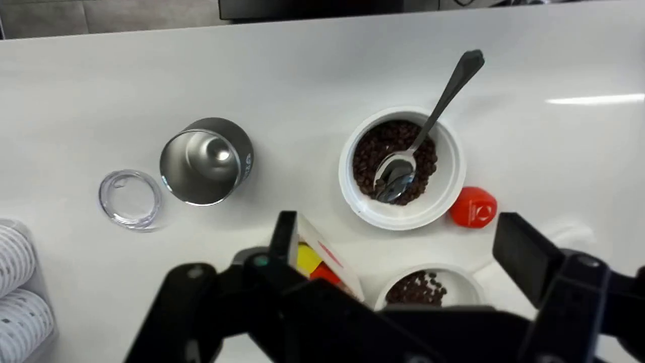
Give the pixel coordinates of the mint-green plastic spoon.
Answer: Not visible.
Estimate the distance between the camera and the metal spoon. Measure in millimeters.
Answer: Roughly 428 millimeters.
